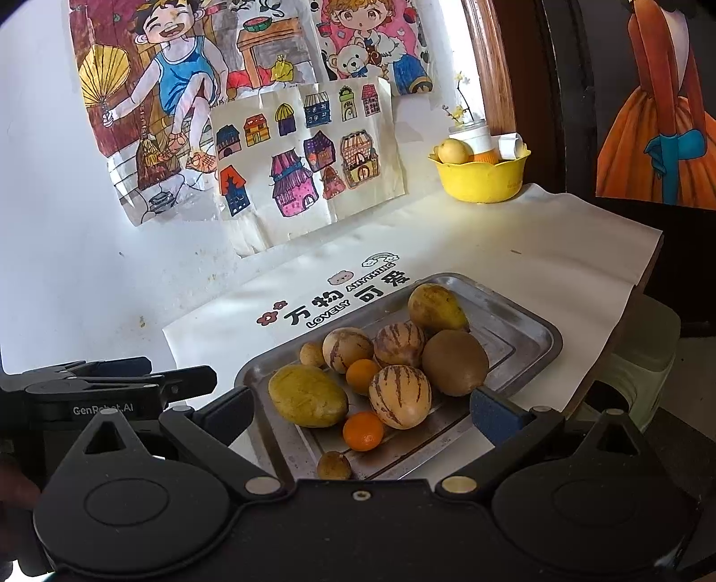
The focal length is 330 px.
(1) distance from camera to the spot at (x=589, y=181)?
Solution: 29.0 in
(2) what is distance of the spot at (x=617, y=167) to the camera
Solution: 26.4 in
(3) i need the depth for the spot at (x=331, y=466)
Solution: 9.0 in
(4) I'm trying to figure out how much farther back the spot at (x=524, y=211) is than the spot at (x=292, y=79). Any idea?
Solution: 4.0 in
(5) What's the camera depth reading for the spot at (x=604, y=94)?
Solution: 22.1 in
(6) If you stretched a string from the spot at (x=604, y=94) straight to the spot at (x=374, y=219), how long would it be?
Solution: 28.5 in
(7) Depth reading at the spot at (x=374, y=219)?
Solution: 25.8 in
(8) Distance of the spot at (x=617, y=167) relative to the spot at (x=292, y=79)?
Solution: 33.9 in
